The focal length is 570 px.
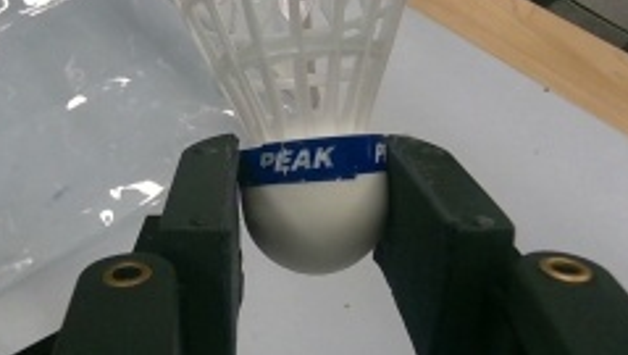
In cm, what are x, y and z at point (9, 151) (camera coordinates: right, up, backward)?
(-18.3, 1.6, -33.0)

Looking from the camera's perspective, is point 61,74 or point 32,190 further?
point 61,74

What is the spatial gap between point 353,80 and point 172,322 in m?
0.06

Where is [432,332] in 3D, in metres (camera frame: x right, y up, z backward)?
(0.017, -0.022, -0.083)

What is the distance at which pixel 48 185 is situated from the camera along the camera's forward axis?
0.32 metres

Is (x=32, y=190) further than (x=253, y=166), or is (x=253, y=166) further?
(x=32, y=190)

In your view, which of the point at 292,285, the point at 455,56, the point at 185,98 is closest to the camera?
the point at 292,285

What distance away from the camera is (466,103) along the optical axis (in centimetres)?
37.3

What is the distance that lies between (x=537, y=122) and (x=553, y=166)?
36 mm

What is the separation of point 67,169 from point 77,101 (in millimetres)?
56

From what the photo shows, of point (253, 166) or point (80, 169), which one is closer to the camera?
point (253, 166)

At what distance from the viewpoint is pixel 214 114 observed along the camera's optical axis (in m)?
0.36

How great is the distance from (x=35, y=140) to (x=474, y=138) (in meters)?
0.27

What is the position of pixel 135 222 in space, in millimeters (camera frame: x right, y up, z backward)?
(-98, -24, -305)

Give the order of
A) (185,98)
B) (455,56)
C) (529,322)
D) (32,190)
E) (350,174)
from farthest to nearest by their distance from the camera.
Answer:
(455,56) > (185,98) > (32,190) > (350,174) > (529,322)

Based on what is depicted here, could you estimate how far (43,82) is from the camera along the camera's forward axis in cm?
36.8

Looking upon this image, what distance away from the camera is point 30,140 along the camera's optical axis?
1.104ft

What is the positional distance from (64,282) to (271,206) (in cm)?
22.2

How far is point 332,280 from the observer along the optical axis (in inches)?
11.50

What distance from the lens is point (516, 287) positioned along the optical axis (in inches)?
2.91

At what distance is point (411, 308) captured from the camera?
3.62 inches

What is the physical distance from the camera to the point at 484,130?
360mm
